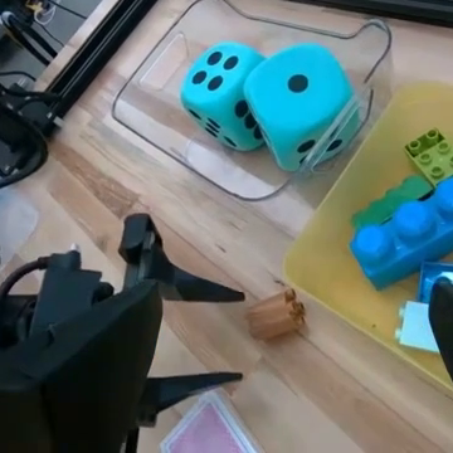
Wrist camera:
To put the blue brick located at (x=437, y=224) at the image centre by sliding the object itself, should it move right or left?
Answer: left
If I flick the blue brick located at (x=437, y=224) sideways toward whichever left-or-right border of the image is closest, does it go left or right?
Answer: right
